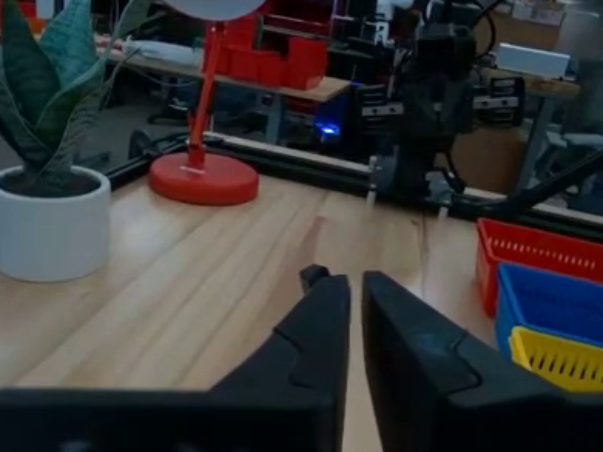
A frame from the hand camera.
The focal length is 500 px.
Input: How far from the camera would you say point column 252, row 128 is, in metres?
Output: about 2.44 metres
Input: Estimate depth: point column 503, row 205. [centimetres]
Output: about 78 centimetres
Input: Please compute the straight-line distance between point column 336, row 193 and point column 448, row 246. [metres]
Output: about 0.21 metres
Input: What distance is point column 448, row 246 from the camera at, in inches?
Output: about 26 inches
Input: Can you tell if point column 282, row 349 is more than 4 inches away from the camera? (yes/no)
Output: no
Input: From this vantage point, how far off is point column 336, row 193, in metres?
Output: about 0.79 metres
